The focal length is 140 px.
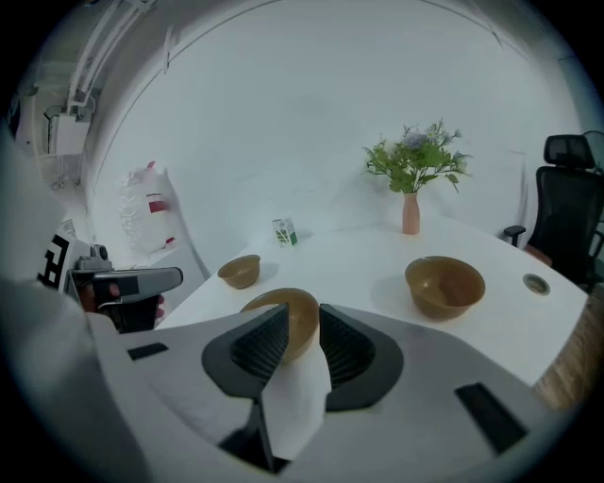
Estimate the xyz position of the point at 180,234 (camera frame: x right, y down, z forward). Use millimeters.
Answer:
(-760, -14, 715)

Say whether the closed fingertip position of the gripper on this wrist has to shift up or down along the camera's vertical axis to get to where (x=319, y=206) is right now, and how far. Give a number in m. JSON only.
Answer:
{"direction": "up", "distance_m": 0.176}

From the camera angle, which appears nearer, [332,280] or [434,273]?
[434,273]

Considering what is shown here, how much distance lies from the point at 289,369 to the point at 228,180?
691 millimetres

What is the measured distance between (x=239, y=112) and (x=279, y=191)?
40.6cm

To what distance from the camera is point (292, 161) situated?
1.705 feet

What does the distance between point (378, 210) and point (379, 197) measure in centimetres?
5.3

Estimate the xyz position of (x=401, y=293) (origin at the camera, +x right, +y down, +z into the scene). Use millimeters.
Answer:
(165, 98, 206)

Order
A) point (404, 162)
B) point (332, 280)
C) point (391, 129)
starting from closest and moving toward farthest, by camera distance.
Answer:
1. point (332, 280)
2. point (404, 162)
3. point (391, 129)

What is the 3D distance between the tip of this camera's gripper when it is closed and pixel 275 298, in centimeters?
12.2

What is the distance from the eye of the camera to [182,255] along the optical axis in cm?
66.9

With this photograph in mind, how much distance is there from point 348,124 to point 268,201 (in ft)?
1.457

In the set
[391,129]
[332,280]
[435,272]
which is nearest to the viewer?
[435,272]

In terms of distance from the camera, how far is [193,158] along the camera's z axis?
0.562m

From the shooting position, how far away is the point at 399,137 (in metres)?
0.421

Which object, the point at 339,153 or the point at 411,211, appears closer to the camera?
the point at 411,211

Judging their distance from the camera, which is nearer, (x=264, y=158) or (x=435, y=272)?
(x=435, y=272)

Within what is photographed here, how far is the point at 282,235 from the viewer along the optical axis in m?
0.514

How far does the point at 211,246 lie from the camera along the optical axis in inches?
28.39

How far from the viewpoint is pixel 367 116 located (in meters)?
0.416

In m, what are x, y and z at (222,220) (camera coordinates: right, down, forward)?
(-0.411, -0.082, 0.653)

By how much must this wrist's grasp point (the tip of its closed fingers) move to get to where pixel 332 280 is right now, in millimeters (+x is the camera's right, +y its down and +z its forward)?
(67, 40, 184)

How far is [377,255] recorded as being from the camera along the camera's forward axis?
34.1 centimetres

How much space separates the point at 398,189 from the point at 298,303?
42.6 centimetres

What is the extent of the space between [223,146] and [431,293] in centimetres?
83.8

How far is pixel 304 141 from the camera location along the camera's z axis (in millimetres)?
485

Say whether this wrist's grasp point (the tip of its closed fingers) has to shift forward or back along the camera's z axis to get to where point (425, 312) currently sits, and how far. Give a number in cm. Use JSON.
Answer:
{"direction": "forward", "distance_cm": 4.3}
